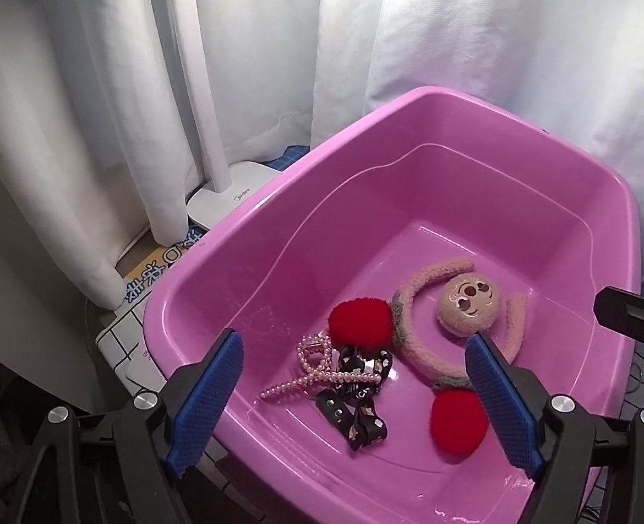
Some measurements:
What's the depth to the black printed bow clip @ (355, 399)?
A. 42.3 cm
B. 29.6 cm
B
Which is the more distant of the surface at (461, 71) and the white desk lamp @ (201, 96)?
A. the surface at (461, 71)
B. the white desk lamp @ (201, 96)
B
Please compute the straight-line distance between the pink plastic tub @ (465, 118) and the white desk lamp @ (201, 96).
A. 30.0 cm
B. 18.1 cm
A
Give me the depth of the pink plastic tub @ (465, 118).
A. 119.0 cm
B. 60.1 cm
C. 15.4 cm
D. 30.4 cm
D
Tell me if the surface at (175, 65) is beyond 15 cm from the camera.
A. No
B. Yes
B
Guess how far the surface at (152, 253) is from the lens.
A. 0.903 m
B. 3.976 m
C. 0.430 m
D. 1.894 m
C
